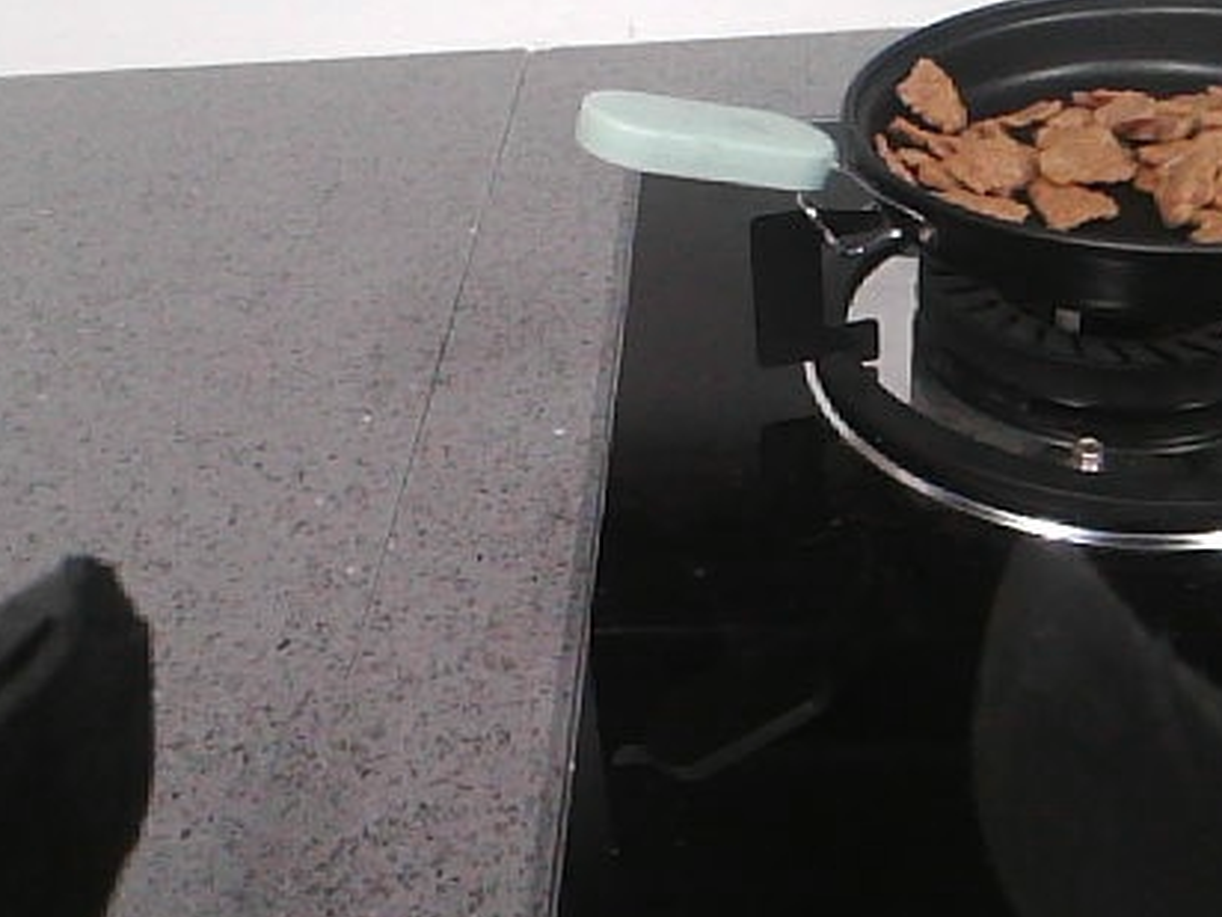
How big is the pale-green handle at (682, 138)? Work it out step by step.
Physical span ≈ 6.3 cm
Endpoints: (576, 123), (835, 160)
Span in the image = √((835 - 576)² + (160 - 123)²) = 262 px
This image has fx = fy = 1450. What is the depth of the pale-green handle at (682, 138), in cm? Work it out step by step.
Depth = focal length × physical span / span in the image = 1450 × 6.3 / 262 = 34.9 cm
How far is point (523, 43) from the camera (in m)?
0.691
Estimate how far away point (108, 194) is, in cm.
60.1
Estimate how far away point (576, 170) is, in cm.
58.3
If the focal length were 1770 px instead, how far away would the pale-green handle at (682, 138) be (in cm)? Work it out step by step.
Depth = focal length × physical span / span in the image = 1770 × 6.3 / 262 = 42.6 cm
